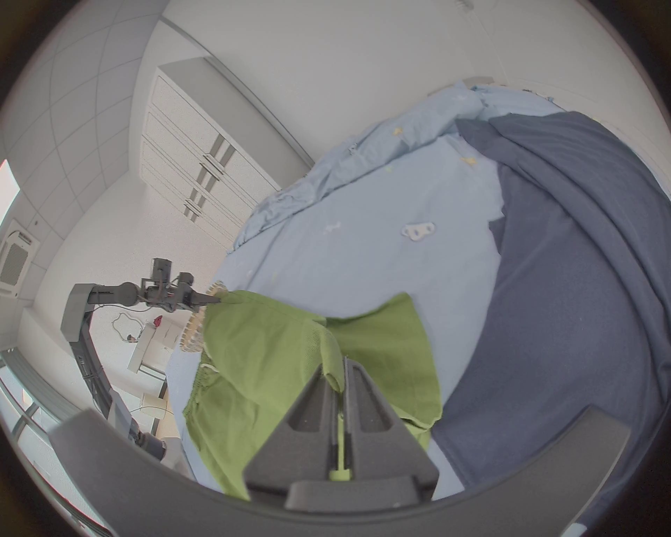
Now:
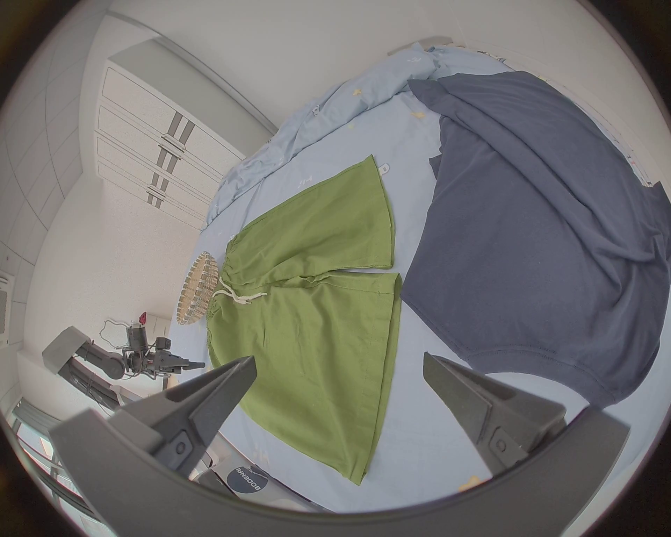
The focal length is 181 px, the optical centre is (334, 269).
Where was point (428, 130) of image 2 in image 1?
[483, 181]
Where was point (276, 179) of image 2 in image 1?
[304, 219]
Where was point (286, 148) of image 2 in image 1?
[318, 186]
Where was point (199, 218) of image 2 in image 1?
[230, 239]
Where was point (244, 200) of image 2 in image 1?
[270, 235]
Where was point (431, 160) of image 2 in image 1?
[491, 225]
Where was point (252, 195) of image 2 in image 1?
[278, 231]
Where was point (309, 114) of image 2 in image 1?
[346, 152]
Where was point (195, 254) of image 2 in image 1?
[216, 276]
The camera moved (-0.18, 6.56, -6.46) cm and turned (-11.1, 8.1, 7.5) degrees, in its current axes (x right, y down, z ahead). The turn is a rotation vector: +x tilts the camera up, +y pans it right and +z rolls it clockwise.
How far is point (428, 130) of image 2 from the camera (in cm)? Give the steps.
Match in image 1: (483, 181)
Lens distortion: too large to triangulate
Depth by eye ≈ 28.1 cm
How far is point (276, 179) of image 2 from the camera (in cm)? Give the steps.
Match in image 1: (304, 219)
Lens distortion: too large to triangulate
Depth by eye ≈ 60.6 cm
